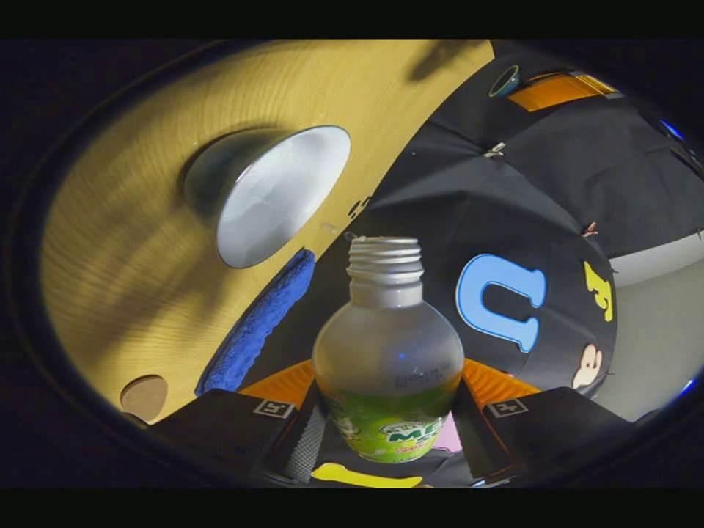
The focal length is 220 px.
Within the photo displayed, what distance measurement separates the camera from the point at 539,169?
0.45 metres

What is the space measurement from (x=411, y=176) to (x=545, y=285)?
572 millimetres

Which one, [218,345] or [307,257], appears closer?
[218,345]

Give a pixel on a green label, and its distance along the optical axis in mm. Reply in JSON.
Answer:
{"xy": [389, 422], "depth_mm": 73}

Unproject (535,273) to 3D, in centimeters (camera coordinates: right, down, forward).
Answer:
(53.3, 1.7, 48.1)

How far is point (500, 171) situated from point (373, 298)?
2.357 feet

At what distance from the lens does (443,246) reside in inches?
23.70

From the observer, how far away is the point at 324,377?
8.6cm

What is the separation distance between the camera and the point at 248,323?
0.784 ft

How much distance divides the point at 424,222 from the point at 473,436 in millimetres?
628

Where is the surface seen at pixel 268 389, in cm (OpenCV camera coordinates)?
(-4.6, 6.9, 8.8)

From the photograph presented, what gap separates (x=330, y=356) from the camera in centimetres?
8.5

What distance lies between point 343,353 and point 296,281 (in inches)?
9.51

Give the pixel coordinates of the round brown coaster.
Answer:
(143, 396)

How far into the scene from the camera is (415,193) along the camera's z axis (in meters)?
0.62

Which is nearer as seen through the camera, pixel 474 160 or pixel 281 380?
pixel 281 380

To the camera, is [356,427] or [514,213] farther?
[514,213]

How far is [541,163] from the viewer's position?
443 mm

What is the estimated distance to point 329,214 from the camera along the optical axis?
36.9 cm
